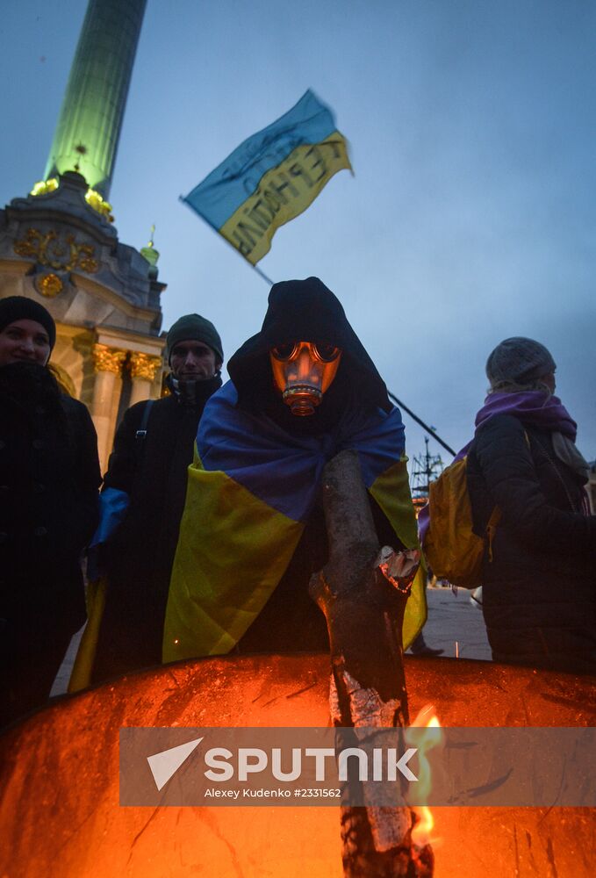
Input: will need to grip the purple scarf @ [523, 411], how wide is it
No need to be exact.
Output: 1 ft
Input: width of the man wearing gas mask @ [282, 483]? No need to be exact.
Output: 2 ft
Input: Does the grey knit hat @ [519, 362] measure less than 2 ft from side to side?
Output: Yes
Input: Does the width of the gas mask @ [304, 373] exceed 1 ft?
Output: No
